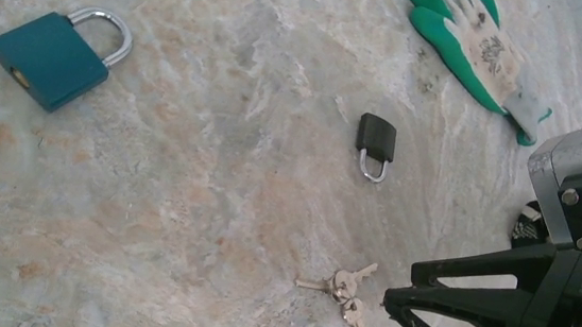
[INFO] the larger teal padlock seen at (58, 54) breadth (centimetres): 4
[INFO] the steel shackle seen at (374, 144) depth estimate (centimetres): 31
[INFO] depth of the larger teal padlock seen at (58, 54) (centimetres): 20
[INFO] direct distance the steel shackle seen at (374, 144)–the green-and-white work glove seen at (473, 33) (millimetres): 192
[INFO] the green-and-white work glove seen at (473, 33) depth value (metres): 0.40
